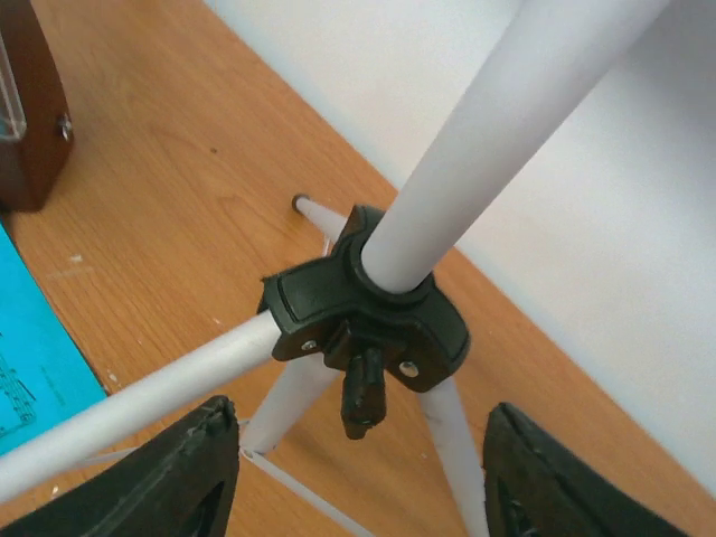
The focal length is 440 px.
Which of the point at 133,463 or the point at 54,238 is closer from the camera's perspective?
the point at 133,463

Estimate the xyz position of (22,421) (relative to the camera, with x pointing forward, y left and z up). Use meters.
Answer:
(0.254, 0.197, -0.091)

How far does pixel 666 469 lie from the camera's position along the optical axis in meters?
0.442

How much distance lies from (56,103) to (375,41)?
0.320m

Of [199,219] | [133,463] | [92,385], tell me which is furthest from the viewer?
[199,219]

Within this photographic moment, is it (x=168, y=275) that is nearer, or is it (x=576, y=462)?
(x=576, y=462)

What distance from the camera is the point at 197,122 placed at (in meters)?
0.467

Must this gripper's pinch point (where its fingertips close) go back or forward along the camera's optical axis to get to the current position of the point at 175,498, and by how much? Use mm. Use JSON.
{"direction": "back", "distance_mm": 24}

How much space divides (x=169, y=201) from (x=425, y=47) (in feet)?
0.982

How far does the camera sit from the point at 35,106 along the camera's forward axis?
0.306 metres

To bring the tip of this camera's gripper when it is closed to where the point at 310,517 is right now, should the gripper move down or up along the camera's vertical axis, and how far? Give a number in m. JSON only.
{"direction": "down", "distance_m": 0.133}

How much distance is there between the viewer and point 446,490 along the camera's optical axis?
33.5 centimetres

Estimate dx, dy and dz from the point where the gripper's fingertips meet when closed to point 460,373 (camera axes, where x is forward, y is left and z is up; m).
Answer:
(0.313, -0.095, -0.067)

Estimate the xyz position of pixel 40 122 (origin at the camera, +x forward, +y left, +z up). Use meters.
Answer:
(0.318, 0.233, 0.106)

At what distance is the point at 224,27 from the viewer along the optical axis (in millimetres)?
603

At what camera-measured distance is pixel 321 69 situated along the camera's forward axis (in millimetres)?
550

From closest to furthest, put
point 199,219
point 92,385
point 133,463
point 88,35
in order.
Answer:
point 133,463 < point 92,385 < point 199,219 < point 88,35

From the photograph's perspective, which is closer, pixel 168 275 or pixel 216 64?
pixel 168 275

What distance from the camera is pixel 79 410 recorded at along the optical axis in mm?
268

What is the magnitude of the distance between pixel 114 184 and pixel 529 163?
15.32 inches

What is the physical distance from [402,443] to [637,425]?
0.290 meters

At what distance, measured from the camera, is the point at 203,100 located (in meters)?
0.493

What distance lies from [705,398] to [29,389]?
22.14 inches

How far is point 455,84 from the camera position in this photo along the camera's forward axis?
0.448m

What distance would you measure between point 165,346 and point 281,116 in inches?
12.83

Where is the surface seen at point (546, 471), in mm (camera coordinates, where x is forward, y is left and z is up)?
(70, -30, -33)

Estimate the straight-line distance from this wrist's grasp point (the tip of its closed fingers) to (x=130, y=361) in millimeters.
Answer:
260
